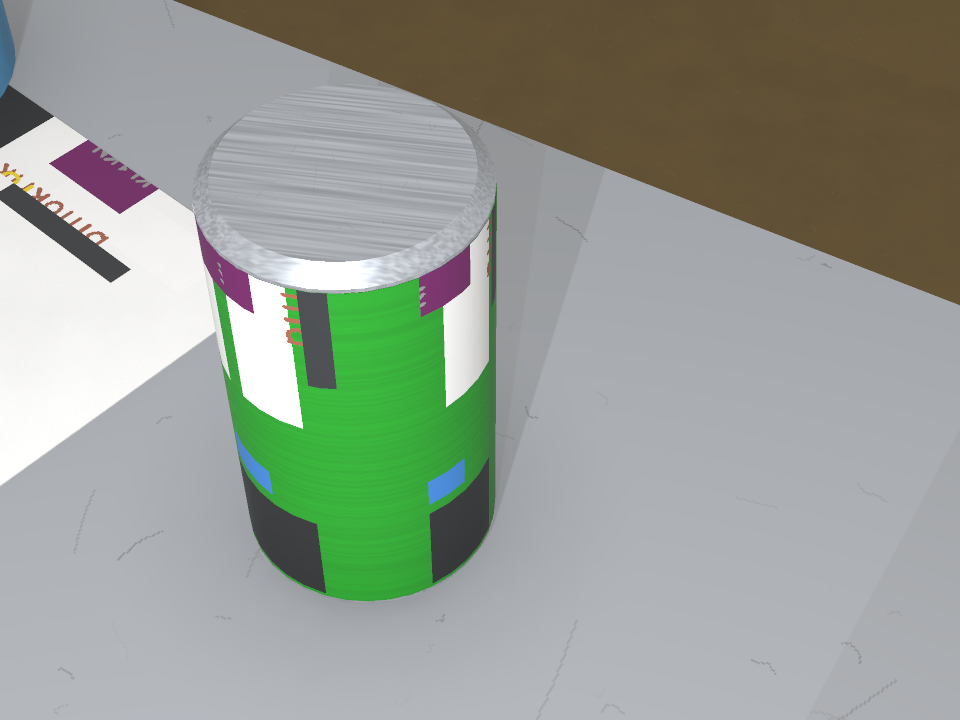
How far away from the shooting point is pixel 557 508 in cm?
43.6

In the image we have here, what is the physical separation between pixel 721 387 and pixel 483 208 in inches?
5.81

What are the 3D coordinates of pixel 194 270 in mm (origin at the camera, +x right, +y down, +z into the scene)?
(-89, -28, 498)

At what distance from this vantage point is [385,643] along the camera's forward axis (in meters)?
0.41

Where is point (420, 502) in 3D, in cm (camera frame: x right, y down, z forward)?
(-1.4, 3.4, 38.6)

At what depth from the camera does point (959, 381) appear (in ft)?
1.53

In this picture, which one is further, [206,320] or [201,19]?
[201,19]

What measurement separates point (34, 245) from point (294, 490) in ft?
0.56

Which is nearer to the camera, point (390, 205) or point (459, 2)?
point (390, 205)

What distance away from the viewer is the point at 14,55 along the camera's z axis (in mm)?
569

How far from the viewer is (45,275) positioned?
19.56 inches

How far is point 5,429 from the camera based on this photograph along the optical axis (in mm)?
455

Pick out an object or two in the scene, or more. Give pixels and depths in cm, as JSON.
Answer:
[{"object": "can", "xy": [357, 333], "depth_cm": 33.7}]

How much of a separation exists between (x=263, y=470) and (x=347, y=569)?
35 mm

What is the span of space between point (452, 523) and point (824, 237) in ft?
3.96

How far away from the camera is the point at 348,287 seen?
0.33 m

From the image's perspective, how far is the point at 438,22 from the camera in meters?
1.78

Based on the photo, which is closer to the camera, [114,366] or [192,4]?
[114,366]
